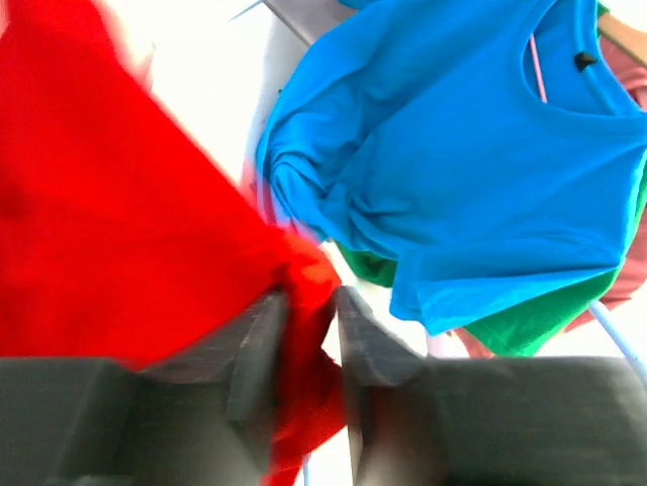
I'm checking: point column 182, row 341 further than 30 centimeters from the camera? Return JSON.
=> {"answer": false}
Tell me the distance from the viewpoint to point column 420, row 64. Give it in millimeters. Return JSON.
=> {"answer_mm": 485}
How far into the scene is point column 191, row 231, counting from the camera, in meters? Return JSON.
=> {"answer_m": 0.162}
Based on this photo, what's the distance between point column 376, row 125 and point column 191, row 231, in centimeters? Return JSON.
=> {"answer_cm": 41.6}
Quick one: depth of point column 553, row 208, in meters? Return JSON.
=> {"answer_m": 0.372}
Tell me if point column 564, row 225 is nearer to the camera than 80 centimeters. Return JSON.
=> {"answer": true}
